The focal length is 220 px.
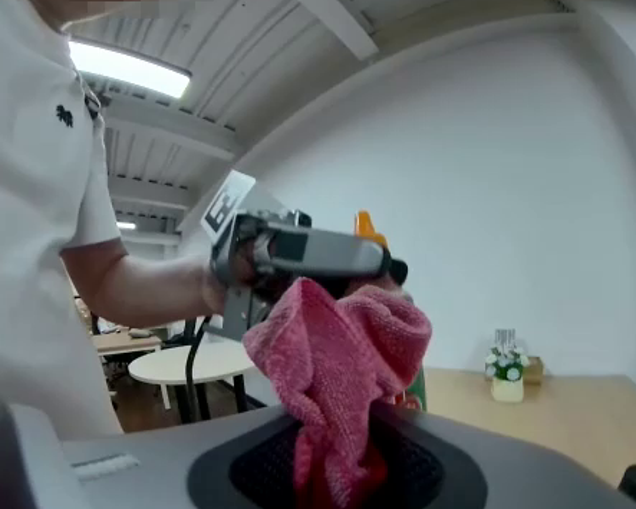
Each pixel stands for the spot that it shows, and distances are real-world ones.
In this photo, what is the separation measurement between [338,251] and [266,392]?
2243 millimetres

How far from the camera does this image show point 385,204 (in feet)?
3.80

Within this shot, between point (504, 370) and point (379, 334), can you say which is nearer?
point (379, 334)

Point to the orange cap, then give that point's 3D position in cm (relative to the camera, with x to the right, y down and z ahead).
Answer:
[368, 227], at (4.1, -2.3, 17.8)

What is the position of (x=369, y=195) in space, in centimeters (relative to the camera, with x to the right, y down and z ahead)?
(29.1, -34.5, 123.4)

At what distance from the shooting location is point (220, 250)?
7.10 inches

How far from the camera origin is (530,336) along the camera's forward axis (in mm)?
592

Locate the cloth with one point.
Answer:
(340,372)

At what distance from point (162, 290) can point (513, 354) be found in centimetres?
84.9

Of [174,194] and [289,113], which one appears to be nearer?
[289,113]

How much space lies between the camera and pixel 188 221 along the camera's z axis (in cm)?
359.9

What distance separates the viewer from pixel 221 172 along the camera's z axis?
2.60 metres

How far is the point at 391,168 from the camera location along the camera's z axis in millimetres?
1161

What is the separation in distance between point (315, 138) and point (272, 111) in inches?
29.24

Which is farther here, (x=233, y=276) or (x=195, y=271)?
(x=195, y=271)

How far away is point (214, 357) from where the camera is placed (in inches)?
52.70

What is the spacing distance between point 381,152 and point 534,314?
114.0cm

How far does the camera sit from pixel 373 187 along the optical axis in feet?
4.01

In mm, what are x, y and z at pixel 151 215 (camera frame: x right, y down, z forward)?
(-3433, -915, 4030)
